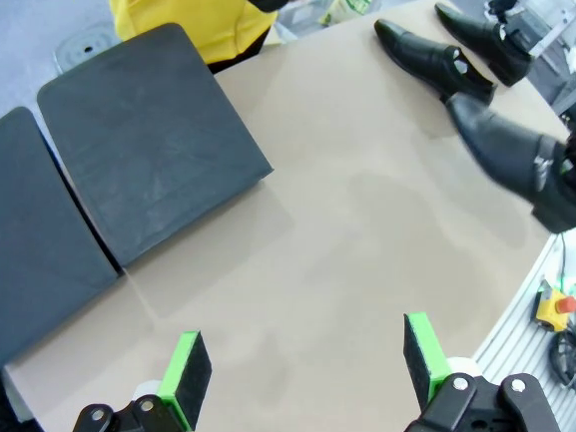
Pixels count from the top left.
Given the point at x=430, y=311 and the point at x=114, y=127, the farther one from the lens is the point at x=430, y=311.
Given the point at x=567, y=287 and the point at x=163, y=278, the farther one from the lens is the point at x=567, y=287.
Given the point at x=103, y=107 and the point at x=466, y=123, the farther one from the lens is the point at x=466, y=123.
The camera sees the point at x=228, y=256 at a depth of 18.2 inches.
